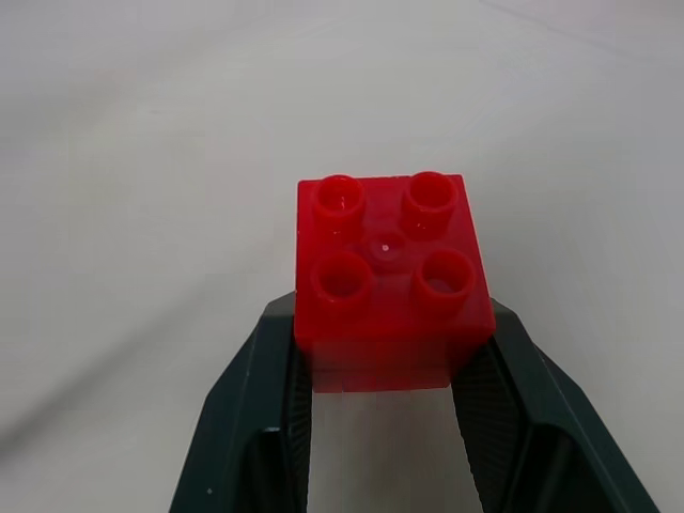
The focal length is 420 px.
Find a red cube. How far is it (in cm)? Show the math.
Position in the image: (392, 310)
Edge pixels: (296, 285), (484, 278)
Span in pixels = sqrt((484 - 296)^2 + (285 - 278)^2) = 188 px
Real span: about 3.2 cm
Depth = focal length * real span / span in pixels = 420 * 3.2 / 188 = 7.1 cm
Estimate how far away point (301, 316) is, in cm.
6.7
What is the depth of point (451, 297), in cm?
6.3
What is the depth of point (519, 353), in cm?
6.6
